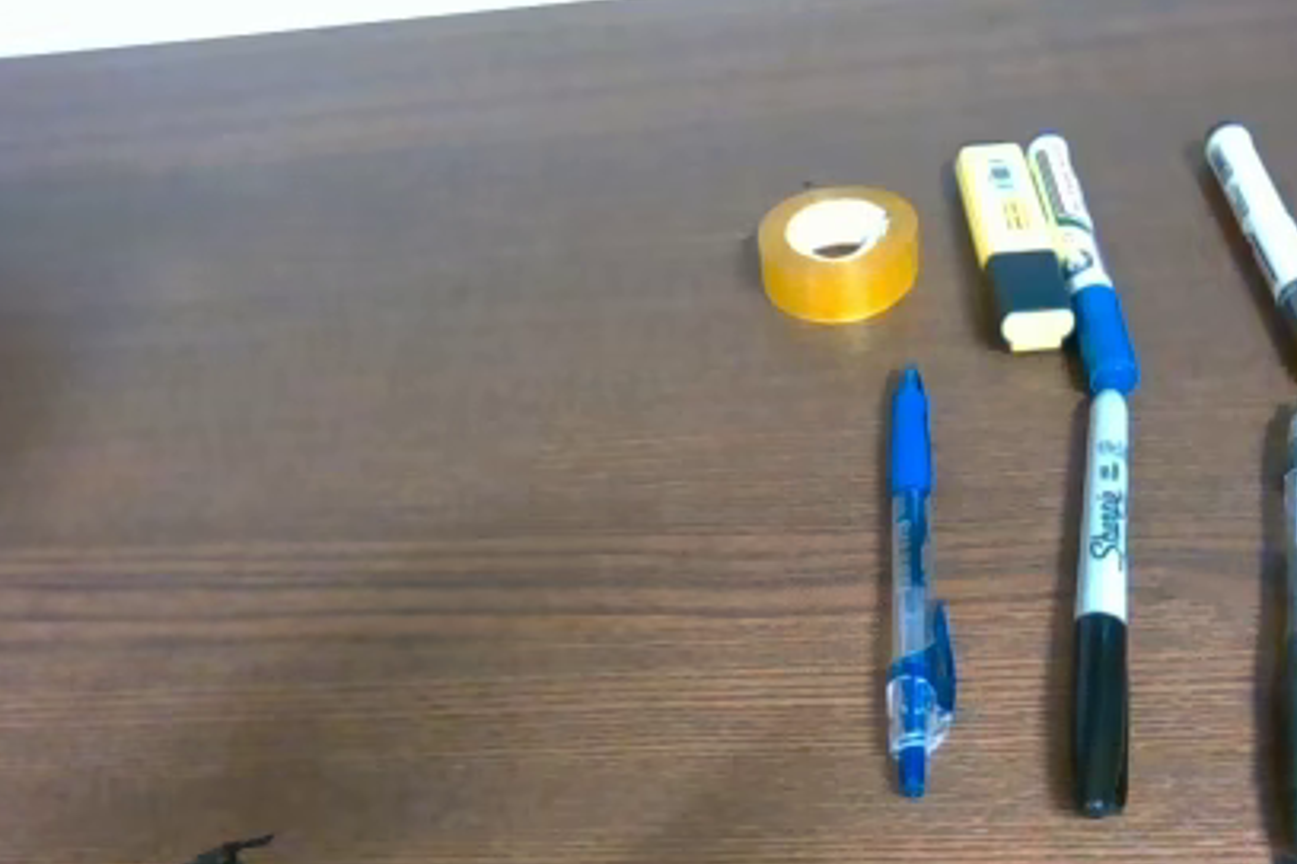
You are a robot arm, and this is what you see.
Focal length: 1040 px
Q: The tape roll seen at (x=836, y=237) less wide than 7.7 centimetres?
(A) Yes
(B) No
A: A
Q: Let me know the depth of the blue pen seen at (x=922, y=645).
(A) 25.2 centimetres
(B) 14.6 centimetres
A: A
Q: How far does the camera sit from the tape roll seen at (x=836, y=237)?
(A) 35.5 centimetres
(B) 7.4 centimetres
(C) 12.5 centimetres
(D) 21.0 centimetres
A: A
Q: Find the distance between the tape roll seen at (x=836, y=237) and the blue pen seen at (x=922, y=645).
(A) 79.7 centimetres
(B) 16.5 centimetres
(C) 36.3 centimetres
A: B
